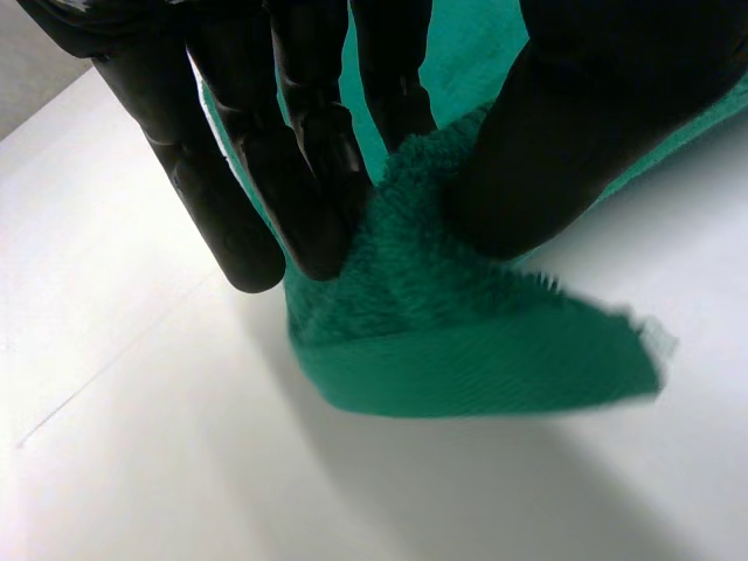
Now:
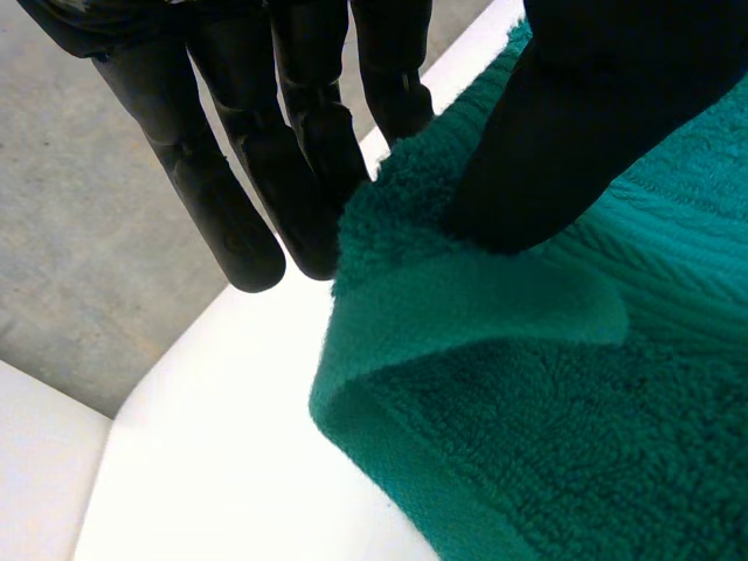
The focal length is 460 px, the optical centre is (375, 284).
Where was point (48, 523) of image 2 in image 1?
out of view
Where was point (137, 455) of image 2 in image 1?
out of view
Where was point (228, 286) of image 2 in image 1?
[72, 85]
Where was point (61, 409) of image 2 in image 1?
out of view
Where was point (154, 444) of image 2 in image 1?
[15, 187]
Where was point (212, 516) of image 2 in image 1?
[73, 205]
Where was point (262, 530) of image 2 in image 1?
[107, 202]
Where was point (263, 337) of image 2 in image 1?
[107, 119]
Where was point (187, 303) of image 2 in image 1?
[31, 92]
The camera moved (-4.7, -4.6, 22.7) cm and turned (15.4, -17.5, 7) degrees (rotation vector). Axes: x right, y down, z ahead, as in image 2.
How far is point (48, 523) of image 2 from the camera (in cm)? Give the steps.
Same point in image 1: out of view, so can't triangulate
Estimated depth ≈ 34.8 cm
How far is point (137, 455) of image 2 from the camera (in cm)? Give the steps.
Same point in image 1: out of view, so can't triangulate
Estimated depth ≈ 37.3 cm
